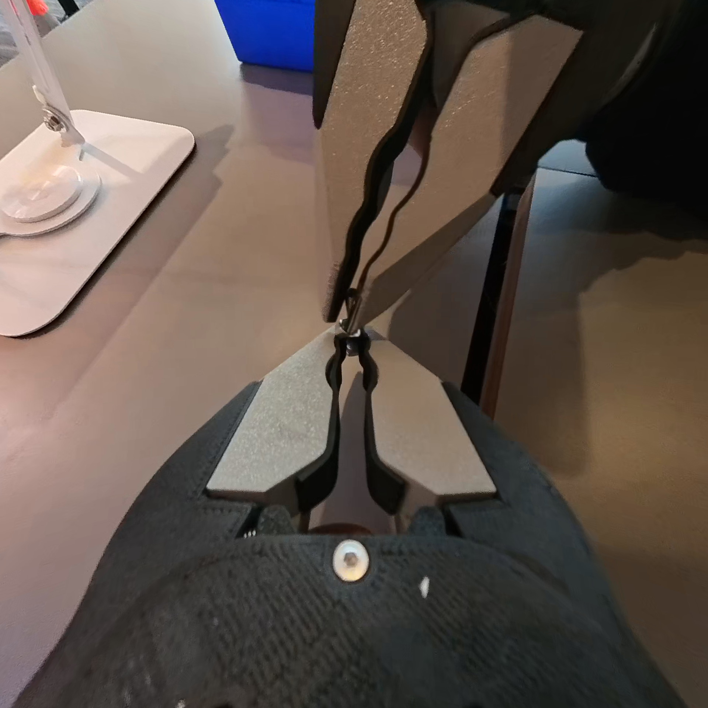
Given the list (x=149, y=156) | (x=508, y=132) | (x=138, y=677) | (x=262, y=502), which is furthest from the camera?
(x=149, y=156)

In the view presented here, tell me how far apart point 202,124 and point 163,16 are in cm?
24.9

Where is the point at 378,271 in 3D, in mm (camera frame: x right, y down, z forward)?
(8, -28, 100)

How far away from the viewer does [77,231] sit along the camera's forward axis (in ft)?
0.763

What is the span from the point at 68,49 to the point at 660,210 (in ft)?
2.101

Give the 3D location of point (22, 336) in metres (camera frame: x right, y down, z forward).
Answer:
(-0.225, -0.012, 0.202)

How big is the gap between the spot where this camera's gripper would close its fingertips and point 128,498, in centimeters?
15.2

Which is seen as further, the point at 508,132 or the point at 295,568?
the point at 508,132

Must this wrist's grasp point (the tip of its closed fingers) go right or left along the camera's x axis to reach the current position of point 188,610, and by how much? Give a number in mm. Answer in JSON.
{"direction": "left", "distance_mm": 24}

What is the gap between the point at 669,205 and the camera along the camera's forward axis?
0.714ft

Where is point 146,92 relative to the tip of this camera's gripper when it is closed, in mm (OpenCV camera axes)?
(-217, -259, 159)

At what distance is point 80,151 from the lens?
0.266m

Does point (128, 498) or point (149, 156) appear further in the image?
point (149, 156)

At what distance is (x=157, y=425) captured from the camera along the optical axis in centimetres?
17.4

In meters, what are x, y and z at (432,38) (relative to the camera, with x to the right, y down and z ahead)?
(0.022, -0.089, 0.084)

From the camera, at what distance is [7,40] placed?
6.647 ft

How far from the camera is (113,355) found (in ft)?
0.632

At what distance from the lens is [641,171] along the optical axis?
20.0 cm

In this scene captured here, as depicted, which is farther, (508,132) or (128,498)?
(128,498)

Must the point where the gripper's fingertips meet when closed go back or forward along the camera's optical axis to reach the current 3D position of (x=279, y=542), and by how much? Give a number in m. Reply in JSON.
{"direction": "back", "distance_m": 0.101}

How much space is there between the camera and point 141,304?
20.8 centimetres

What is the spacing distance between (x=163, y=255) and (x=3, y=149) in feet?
0.773

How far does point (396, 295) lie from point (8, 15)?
32.7 cm

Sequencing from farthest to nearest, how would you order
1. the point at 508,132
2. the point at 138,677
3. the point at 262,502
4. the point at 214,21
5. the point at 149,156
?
the point at 214,21, the point at 149,156, the point at 508,132, the point at 262,502, the point at 138,677

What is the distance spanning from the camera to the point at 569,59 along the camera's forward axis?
3.03 inches

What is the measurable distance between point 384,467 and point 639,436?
170 millimetres

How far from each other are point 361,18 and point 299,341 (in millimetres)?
142
